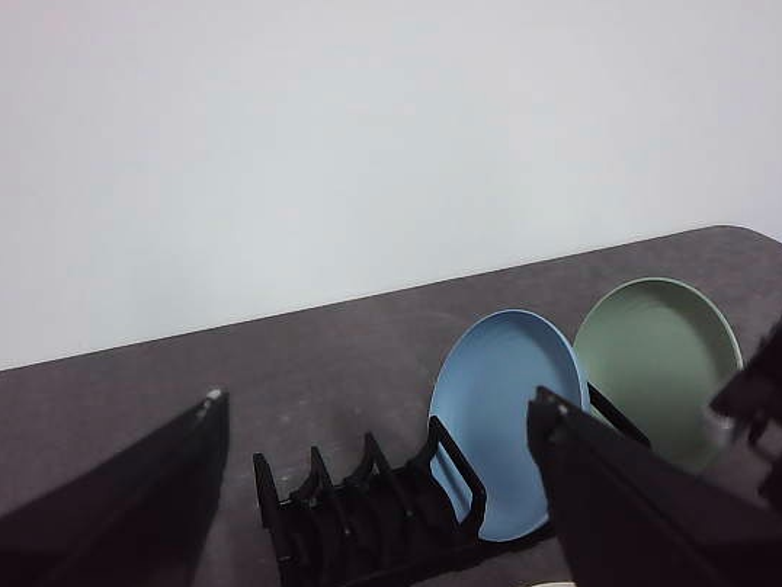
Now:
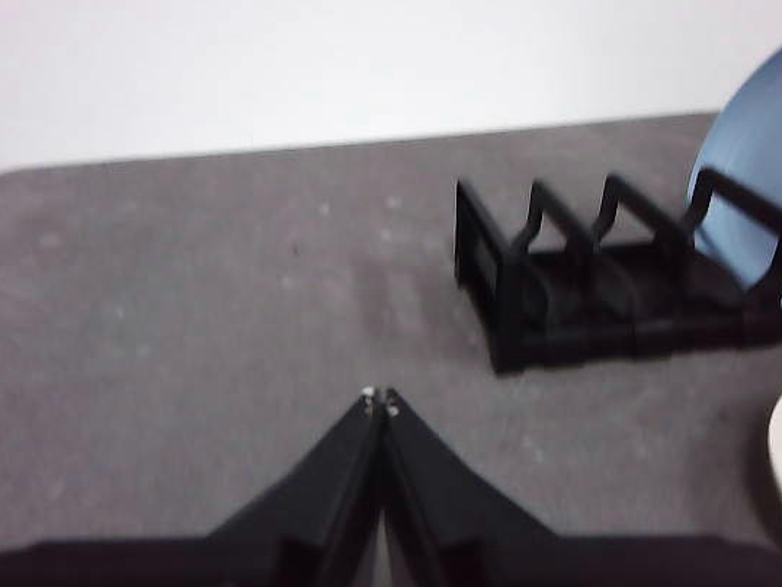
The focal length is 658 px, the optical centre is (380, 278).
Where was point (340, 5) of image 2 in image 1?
[155, 230]
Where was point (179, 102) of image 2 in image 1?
[7, 322]
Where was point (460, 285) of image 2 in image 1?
[264, 528]
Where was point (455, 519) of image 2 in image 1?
on the gripper
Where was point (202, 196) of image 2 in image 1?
[37, 429]
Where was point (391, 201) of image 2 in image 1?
hidden
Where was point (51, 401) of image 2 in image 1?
out of view
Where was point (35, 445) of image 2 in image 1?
out of view
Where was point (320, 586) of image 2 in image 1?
on the gripper
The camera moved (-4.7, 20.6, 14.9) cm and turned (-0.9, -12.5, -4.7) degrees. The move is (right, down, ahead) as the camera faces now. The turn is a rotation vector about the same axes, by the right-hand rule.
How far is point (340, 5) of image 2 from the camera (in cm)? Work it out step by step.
Match in image 1: (155, 230)
Lens distortion: small
With the camera's turn undone = (155, 230) rotated by (0.9, 12.5, 4.7) degrees = (311, 210)
Parallax in y = 210 − 5 = 205 px
Pixels from centre = 210 − 278 = -68 px
Depth = (focal length × move down − pixels from centre × move ahead) ÷ parallax = (658 × 20.6 − (-68) × 14.9) ÷ 205 = (13554.8 − (-1013.2)) ÷ 205 = 14568 ÷ 205 = 71.1 cm
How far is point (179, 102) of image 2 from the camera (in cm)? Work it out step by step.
Match in image 1: (7, 322)
Lens distortion: small
With the camera's turn undone = (7, 322) rotated by (0.9, 12.5, 4.7) degrees = (177, 286)
Parallax in y = 286 − 102 = 184 px
Pixels from centre = 286 − 278 = 8 px
Depth = (focal length × move down − pixels from centre × move ahead) ÷ parallax = (658 × 20.6 − 8 × 14.9) ÷ 184 = (13554.8 − 119.2) ÷ 184 = 13435.6 ÷ 184 = 73.0 cm
